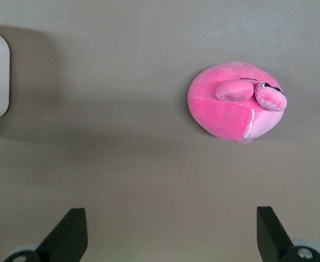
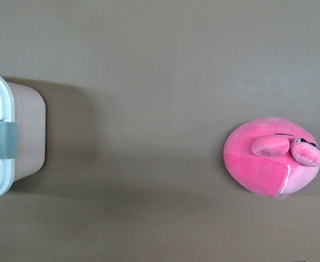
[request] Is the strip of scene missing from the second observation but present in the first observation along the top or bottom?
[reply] bottom
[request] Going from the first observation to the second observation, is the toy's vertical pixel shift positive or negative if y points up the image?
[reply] negative
